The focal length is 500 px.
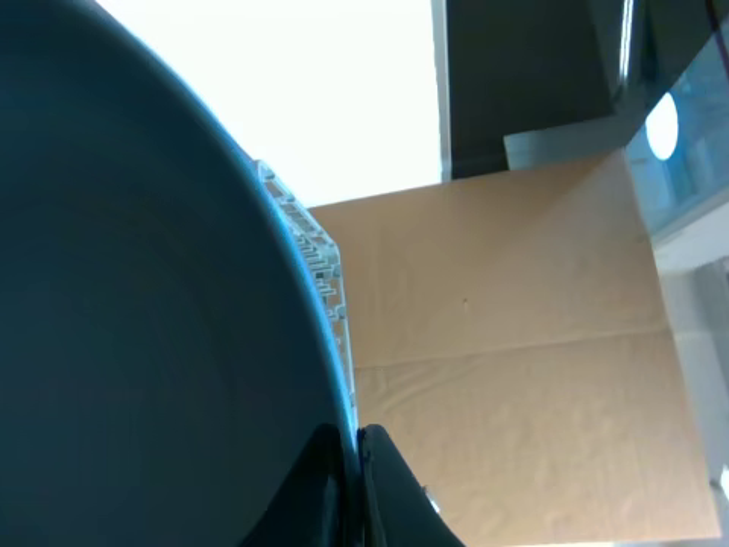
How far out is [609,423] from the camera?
1037 mm

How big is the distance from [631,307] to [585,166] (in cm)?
32.8

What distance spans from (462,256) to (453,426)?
1.258 feet

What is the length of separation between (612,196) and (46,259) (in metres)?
1.182

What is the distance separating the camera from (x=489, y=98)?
0.920m

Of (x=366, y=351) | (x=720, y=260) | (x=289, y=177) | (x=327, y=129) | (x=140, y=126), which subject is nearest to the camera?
(x=140, y=126)

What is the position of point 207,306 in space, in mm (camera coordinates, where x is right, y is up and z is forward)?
(-36, -7, 111)

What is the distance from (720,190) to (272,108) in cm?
188.0

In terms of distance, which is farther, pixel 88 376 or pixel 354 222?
pixel 354 222

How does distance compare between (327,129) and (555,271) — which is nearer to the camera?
(327,129)

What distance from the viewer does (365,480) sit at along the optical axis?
0.234 ft

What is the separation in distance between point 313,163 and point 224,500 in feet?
3.105

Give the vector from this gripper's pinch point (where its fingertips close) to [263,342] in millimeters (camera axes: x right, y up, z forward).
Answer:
(-17, 19, 13)

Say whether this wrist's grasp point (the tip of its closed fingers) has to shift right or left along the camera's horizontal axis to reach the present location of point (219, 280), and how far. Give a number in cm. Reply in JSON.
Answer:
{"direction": "left", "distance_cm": 2.7}

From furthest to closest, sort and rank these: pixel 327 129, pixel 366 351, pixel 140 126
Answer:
pixel 366 351
pixel 327 129
pixel 140 126

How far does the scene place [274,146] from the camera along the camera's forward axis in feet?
3.018

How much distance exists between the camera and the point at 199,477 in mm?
114

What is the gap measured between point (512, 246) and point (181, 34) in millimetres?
813

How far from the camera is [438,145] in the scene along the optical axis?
1042mm

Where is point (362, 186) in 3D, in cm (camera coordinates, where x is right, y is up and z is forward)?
(-0.7, 20.6, 117.0)

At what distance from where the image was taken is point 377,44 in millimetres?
700

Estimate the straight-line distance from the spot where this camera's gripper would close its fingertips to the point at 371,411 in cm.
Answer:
108.1

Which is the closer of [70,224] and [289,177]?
[70,224]

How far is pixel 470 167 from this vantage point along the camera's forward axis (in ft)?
3.824

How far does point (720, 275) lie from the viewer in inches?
125.97

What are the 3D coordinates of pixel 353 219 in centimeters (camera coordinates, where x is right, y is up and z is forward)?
(-3.0, 13.3, 122.4)

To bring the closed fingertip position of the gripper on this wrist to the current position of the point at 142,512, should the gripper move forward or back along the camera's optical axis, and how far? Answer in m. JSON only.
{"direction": "forward", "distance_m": 0.022}
